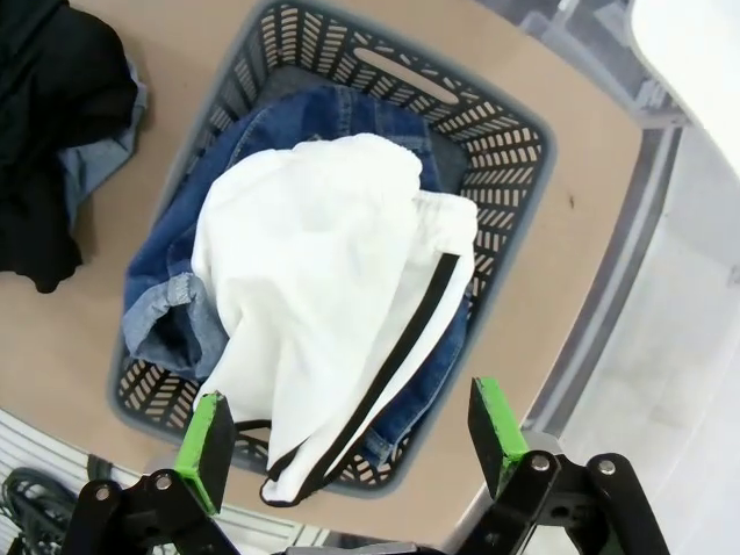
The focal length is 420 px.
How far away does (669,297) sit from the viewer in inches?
50.18

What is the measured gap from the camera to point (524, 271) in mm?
421

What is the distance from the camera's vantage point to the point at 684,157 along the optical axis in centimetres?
137.3

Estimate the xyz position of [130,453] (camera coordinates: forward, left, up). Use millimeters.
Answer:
(374, 256, -186)

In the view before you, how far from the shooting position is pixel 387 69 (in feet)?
0.913

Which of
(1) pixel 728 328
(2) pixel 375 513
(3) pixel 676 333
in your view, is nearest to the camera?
(2) pixel 375 513

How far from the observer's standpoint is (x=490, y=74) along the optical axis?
0.372 meters

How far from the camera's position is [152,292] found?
0.682ft

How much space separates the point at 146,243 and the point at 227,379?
0.093 metres

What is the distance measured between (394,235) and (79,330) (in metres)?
0.328

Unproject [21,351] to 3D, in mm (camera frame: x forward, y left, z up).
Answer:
(329, 365, -75)

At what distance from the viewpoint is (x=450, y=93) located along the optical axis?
0.278m

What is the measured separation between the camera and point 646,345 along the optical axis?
4.275ft

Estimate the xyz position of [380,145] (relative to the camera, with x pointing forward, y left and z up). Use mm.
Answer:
(229, -6, 74)

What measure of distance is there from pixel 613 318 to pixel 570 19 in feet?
3.807

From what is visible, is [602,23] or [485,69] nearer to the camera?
[485,69]

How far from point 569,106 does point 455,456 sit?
16.22 inches

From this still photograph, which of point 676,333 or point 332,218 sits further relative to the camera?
point 676,333

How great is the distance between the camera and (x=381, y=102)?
1.083ft

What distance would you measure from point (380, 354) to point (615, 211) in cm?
36.5

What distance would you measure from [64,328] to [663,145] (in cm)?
201.5

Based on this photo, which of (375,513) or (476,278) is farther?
(375,513)

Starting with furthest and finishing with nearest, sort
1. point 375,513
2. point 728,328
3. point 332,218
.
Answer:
point 728,328
point 375,513
point 332,218
